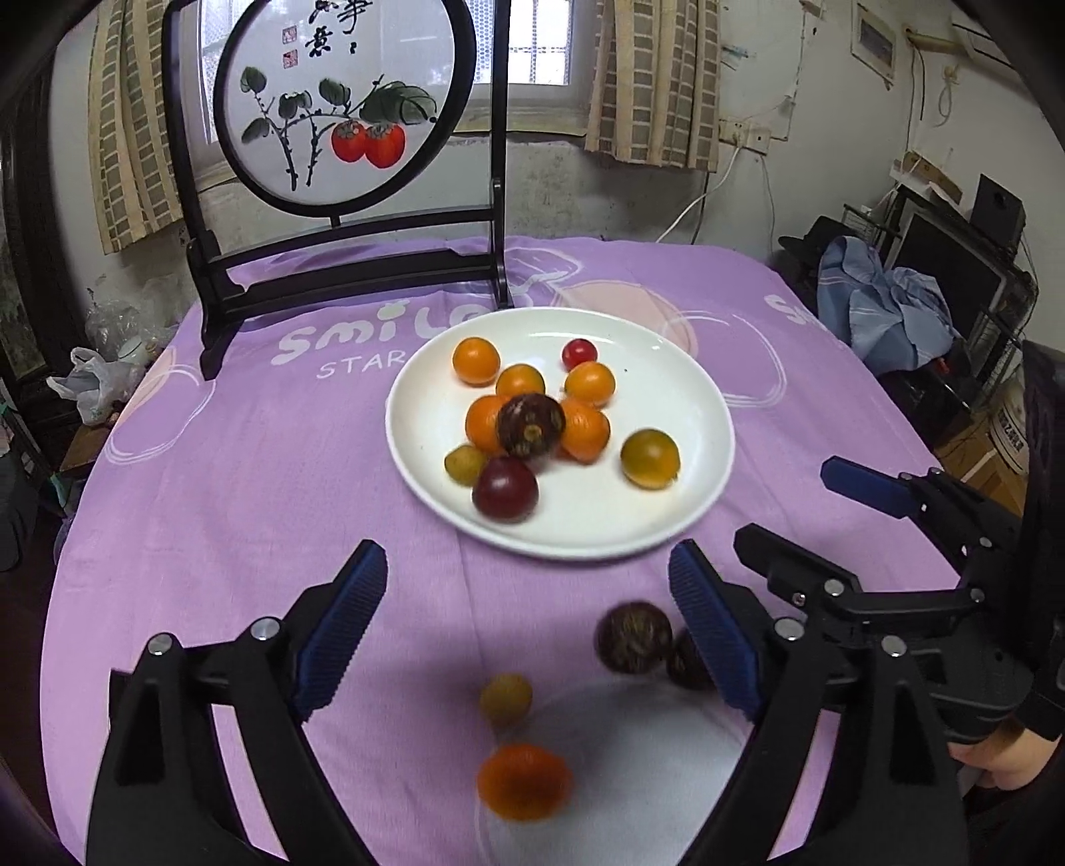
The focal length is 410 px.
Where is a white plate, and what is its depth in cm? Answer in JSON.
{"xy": [590, 512], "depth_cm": 26.0}
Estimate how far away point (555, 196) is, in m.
0.94
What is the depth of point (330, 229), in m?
0.35
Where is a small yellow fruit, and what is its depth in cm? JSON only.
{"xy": [508, 695], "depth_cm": 17.1}
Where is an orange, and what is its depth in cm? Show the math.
Pixel: (586, 434)
Edge pixels: (585, 404), (585, 462)
Apparent size = 462 - 404 = 58 px
True size ≈ 3.9 cm
Depth = focal length · true size / apparent size = 410 · 3.9 / 58 = 27.6 cm
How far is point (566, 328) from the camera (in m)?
0.38
